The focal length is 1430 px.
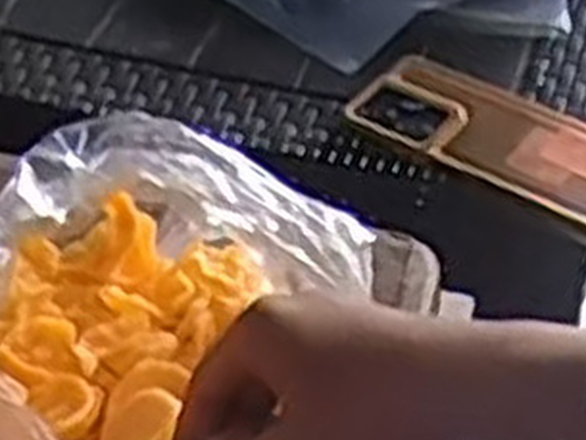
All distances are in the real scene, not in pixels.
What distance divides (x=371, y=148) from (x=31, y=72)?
20.3 centimetres

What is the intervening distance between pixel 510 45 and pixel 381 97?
0.104 m

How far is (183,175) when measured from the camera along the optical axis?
0.618 metres

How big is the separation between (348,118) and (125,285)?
0.616 feet

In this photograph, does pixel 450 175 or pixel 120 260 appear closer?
pixel 120 260

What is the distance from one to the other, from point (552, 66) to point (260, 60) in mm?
178

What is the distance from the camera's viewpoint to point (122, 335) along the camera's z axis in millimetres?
629

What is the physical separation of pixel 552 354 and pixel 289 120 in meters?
0.387

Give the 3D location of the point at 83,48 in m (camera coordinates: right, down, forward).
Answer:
(-0.123, -0.101, 0.847)

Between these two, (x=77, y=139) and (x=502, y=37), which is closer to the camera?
(x=77, y=139)

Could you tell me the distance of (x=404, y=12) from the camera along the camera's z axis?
0.865 meters

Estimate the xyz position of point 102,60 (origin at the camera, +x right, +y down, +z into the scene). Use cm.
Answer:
(-11.1, -9.3, 84.0)

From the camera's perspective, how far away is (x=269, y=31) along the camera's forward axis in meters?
0.865

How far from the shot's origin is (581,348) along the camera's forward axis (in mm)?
447

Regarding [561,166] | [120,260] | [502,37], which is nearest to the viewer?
[120,260]

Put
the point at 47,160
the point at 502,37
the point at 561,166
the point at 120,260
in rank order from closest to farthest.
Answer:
the point at 47,160, the point at 120,260, the point at 561,166, the point at 502,37

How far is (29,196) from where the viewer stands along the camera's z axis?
579 millimetres

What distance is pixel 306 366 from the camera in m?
0.476

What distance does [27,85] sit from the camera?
2.670 ft

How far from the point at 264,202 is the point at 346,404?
17.1cm

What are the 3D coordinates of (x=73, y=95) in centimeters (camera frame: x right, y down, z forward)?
(-12.3, -7.1, 81.1)

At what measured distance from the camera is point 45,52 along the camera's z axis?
848 millimetres

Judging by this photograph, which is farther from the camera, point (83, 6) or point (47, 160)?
point (83, 6)
